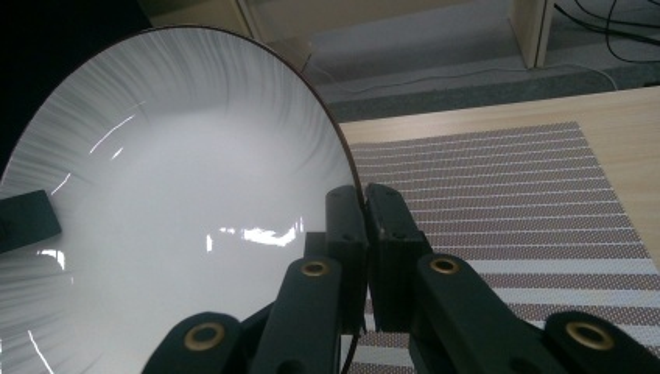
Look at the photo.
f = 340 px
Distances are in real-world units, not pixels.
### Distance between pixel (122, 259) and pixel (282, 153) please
About 0.104 m.

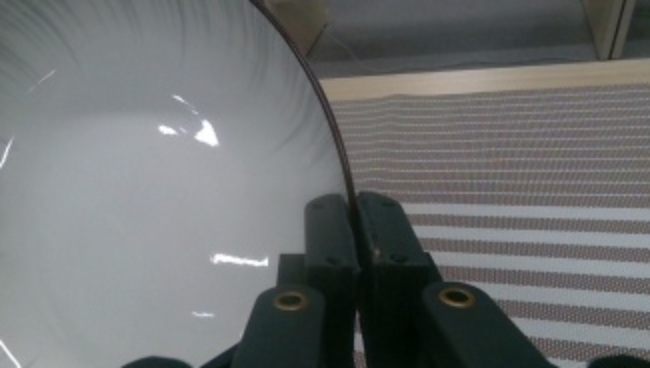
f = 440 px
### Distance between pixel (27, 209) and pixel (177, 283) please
About 0.071 m.

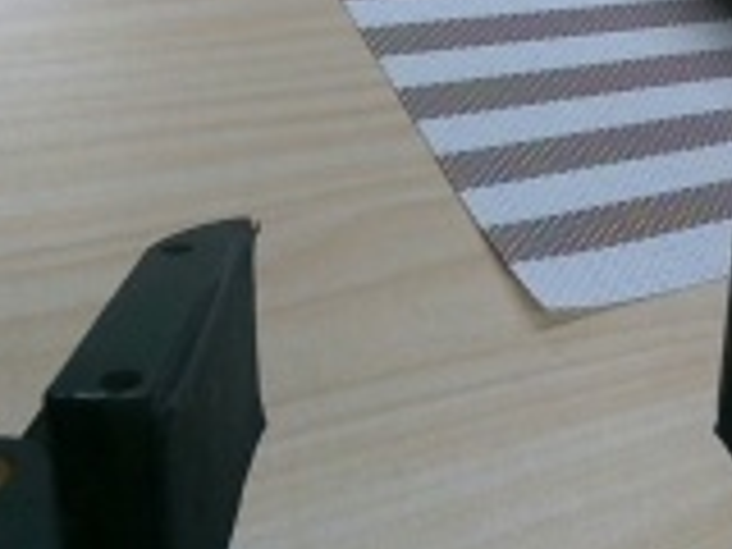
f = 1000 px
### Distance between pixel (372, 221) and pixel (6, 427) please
About 0.083 m.

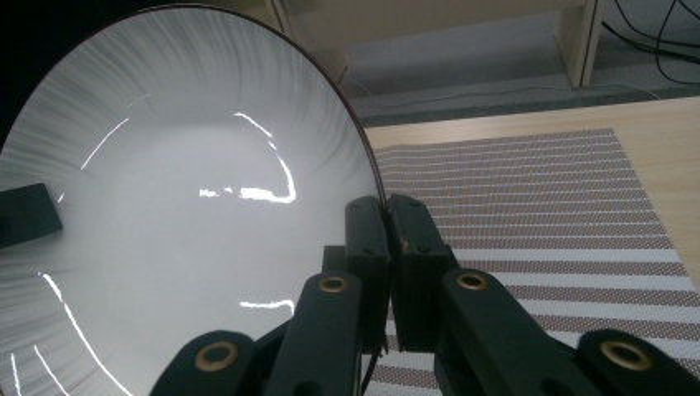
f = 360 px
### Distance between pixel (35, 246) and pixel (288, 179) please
About 0.126 m.

